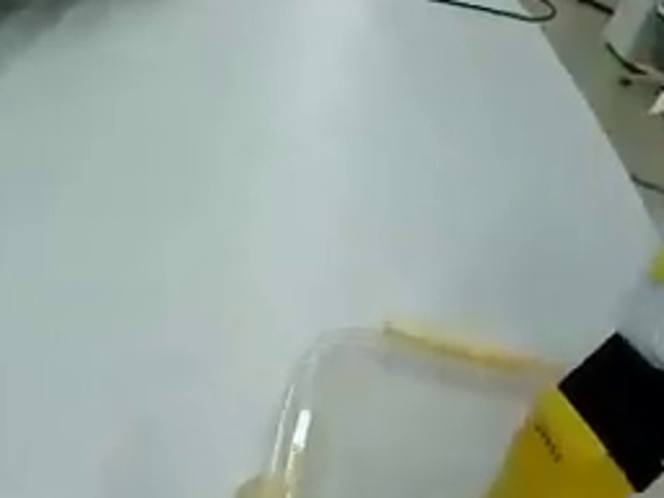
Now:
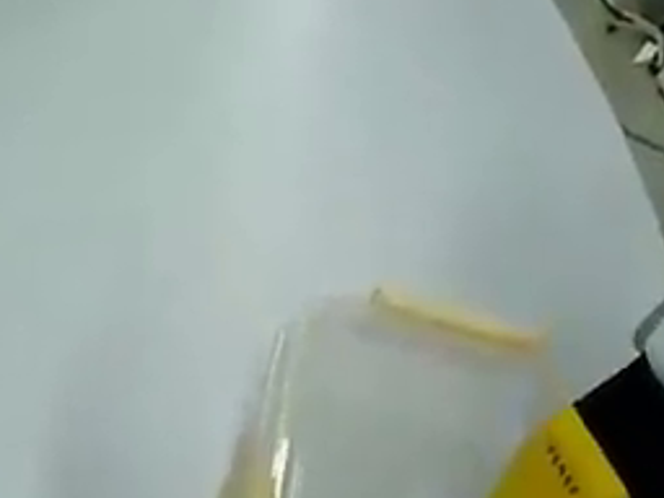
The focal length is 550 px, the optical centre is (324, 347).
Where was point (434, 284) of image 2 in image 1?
[441, 317]
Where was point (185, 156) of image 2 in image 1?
[207, 209]
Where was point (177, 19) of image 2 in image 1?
[199, 88]
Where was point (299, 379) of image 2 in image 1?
[313, 404]
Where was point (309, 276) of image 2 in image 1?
[323, 312]
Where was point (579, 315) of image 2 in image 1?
[586, 342]
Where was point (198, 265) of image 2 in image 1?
[219, 304]
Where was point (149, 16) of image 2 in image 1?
[173, 86]
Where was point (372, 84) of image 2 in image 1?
[380, 141]
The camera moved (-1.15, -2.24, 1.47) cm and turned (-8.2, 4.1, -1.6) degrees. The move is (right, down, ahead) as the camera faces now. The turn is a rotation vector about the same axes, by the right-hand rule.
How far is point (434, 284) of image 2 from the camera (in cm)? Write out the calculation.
In image 1: (441, 317)
Lens distortion: small
Without the rotation = (441, 317) rotated by (8.2, -4.1, 1.6) degrees = (404, 241)
Parallax in y = 241 - 284 = -43 px
Pixels from centre = 241 - 347 = -106 px
Depth = (focal length · move down - pixels from centre · move ahead) / parallax = (550 · (-2.24) - (-106) · 1.47) / (-43) = (-1232 - (-155.82)) / (-43) = -1076.18 / (-43) = 25.0 cm
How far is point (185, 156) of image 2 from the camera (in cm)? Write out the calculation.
In image 1: (207, 209)
Lens distortion: too large to triangulate
Depth ≈ 25.2 cm
